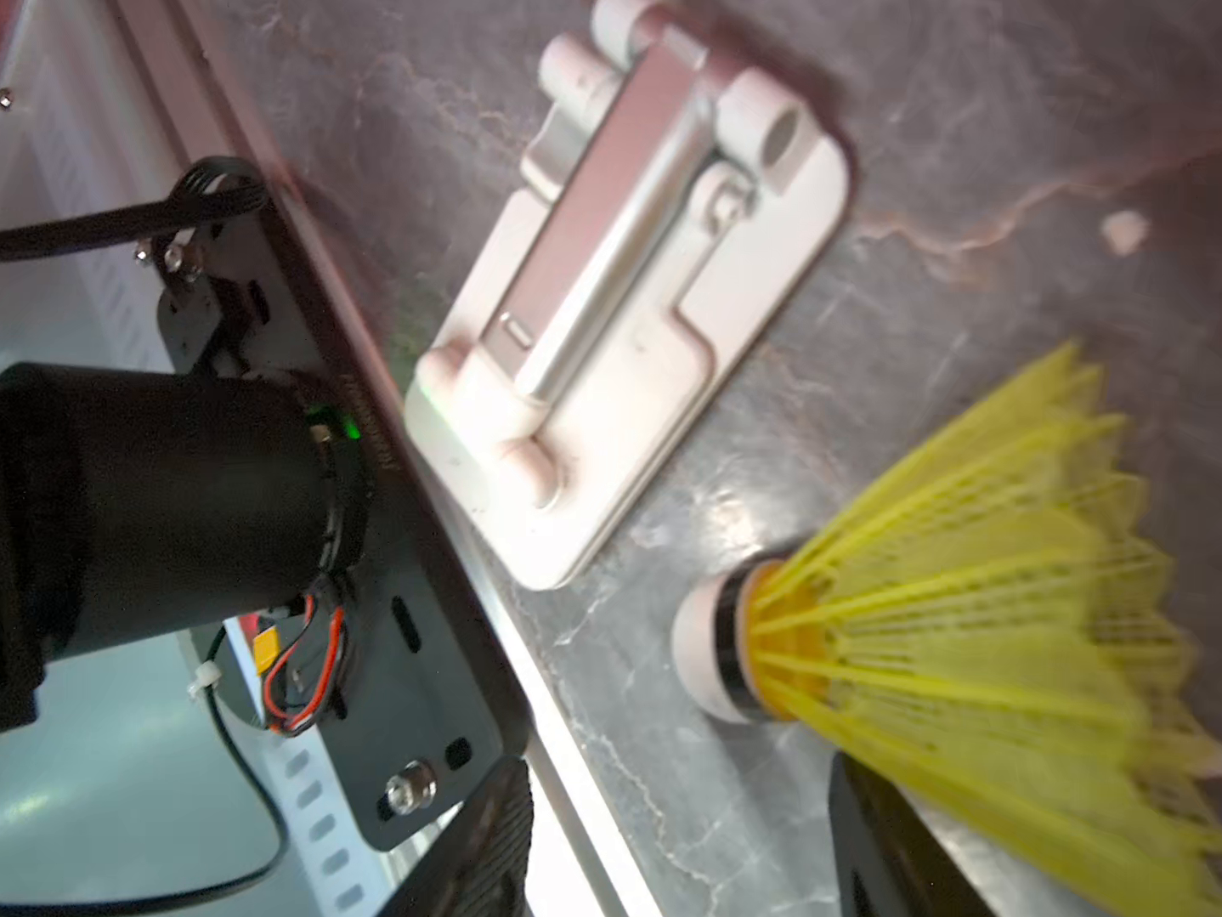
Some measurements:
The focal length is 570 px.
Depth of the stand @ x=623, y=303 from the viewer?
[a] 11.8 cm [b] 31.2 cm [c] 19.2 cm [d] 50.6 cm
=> [a]
